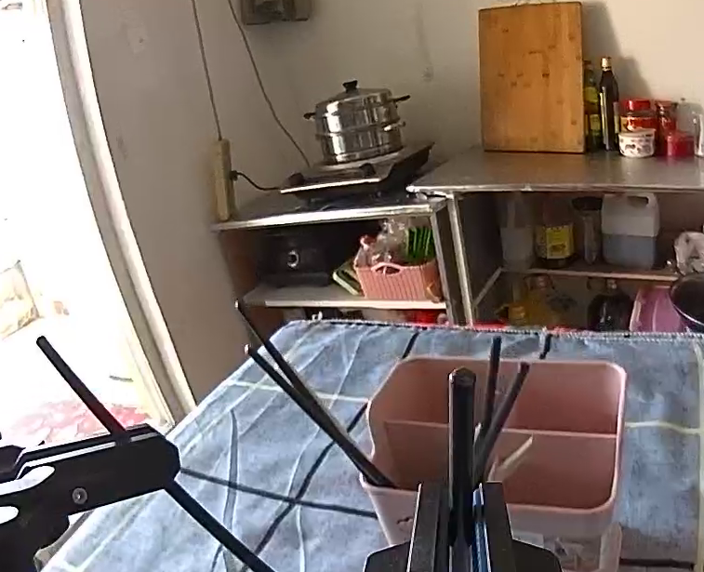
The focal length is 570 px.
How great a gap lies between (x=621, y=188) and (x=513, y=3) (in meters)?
0.728

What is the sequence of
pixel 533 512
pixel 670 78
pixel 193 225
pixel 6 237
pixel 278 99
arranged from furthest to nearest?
pixel 6 237 > pixel 278 99 > pixel 193 225 > pixel 670 78 > pixel 533 512

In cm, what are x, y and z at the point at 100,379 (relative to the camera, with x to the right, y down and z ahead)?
(-117.9, 39.5, 245.6)

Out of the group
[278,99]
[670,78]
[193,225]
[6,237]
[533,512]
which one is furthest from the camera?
[6,237]

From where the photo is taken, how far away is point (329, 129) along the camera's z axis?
1571mm

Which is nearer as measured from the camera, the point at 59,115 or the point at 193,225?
the point at 59,115

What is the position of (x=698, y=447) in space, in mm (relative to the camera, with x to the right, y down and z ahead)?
(288, 132, 401)

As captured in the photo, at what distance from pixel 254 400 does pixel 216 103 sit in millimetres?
1270

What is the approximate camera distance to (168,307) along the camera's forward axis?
63.06 inches

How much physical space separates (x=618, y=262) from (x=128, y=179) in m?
1.379

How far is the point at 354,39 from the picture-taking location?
5.825 feet

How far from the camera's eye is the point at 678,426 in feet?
1.422

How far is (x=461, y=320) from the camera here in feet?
4.862

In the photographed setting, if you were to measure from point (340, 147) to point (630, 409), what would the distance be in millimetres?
1243

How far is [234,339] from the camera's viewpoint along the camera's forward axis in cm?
182.2

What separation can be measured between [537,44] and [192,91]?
3.265 feet

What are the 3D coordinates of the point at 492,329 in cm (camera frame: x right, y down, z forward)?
(16.8, 5.2, 67.0)

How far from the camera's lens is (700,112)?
52.39 inches

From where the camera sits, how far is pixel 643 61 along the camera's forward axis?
1370mm

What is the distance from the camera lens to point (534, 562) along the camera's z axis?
8.6cm

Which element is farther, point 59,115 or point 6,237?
point 6,237

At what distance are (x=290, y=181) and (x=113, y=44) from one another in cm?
64.8

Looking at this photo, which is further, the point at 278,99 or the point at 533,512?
the point at 278,99
